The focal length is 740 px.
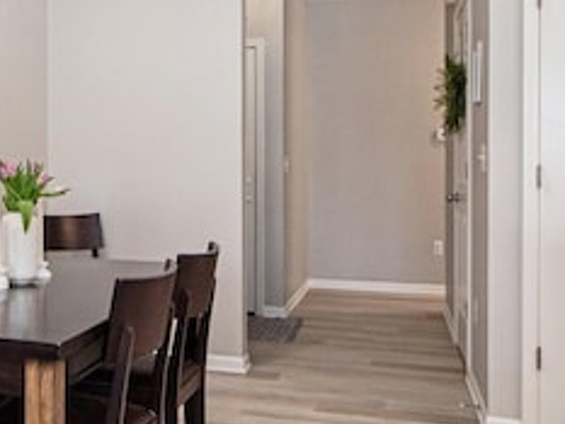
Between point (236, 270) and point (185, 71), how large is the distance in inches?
45.1

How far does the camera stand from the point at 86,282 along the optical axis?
230cm

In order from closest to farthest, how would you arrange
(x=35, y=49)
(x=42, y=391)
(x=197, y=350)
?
(x=42, y=391), (x=197, y=350), (x=35, y=49)

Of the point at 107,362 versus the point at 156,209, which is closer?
the point at 107,362

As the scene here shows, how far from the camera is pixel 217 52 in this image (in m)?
4.02

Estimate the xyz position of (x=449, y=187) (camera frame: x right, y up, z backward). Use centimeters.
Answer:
(116, 20, -572)

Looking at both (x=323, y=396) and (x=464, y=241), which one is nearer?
(x=323, y=396)

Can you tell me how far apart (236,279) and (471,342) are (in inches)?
49.3

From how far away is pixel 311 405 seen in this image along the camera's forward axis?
3.66 m

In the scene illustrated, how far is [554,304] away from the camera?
3335 millimetres

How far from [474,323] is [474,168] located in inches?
31.5

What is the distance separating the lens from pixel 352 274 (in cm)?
709

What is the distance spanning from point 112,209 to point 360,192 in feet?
10.7

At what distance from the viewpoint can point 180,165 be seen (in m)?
4.11

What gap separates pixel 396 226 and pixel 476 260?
9.90ft

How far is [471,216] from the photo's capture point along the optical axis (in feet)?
13.5

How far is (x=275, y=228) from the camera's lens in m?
5.68

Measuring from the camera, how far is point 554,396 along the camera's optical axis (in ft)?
11.0

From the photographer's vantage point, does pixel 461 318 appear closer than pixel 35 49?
No

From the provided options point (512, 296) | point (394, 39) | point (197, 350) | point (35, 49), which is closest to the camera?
point (197, 350)

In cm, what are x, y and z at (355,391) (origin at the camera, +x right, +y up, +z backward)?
(33, -89, -394)

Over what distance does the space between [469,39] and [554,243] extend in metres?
1.28

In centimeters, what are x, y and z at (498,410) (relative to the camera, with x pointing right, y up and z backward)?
(87, -82, -343)
